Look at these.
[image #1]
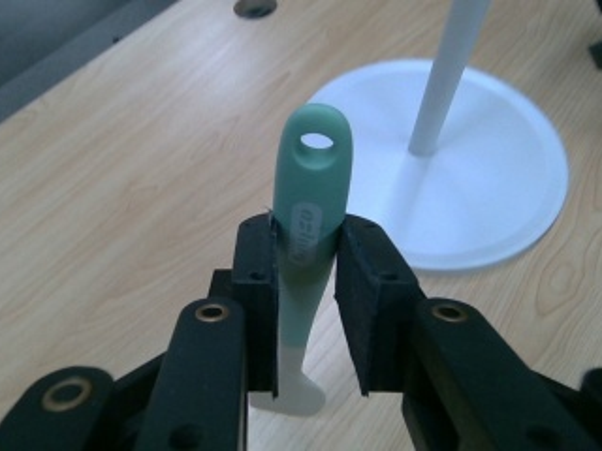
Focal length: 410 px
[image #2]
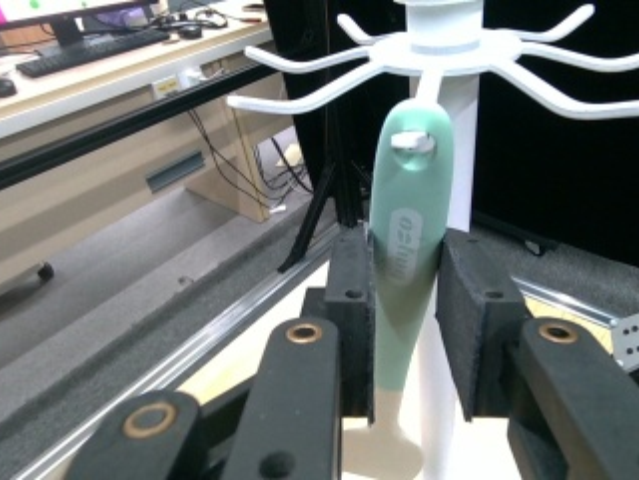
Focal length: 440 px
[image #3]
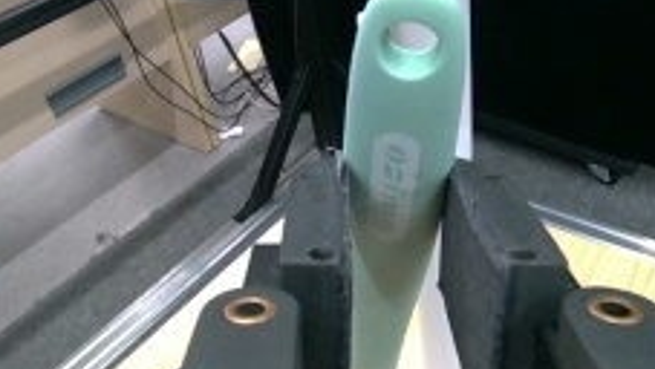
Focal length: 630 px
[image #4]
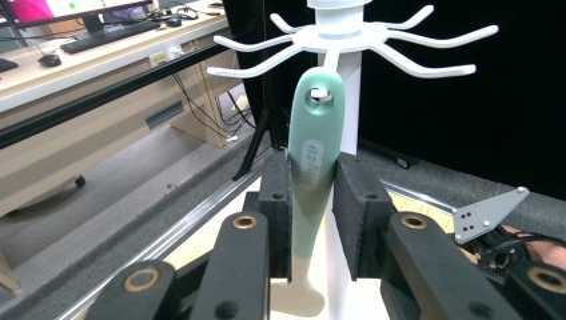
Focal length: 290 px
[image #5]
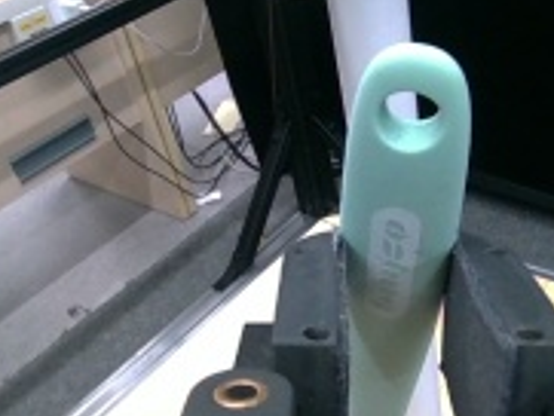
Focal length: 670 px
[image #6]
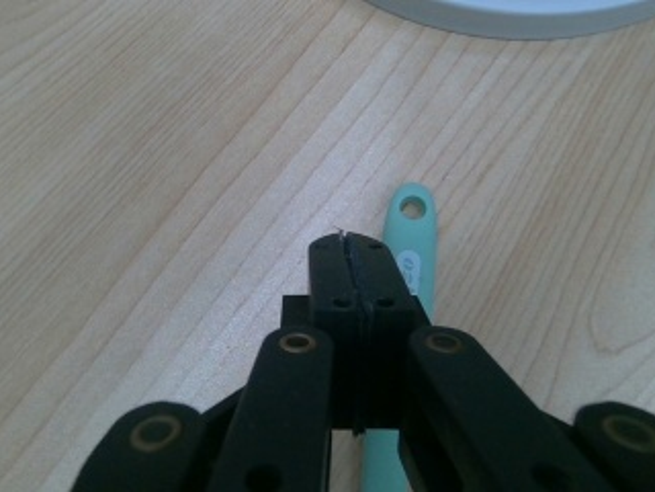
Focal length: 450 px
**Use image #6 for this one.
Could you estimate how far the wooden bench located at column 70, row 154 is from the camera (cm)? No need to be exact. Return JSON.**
{"answer_cm": 15}

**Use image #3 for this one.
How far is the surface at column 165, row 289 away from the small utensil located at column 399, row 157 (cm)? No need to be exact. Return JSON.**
{"answer_cm": 139}

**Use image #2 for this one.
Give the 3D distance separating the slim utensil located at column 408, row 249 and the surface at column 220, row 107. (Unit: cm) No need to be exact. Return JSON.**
{"answer_cm": 155}

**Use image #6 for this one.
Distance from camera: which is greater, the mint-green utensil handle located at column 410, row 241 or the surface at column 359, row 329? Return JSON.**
{"answer": "mint-green utensil handle located at column 410, row 241"}

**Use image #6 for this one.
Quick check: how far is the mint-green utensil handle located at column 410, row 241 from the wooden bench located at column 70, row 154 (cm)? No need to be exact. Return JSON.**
{"answer_cm": 12}

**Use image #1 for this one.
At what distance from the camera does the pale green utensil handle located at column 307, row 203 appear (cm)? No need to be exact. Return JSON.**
{"answer_cm": 10}

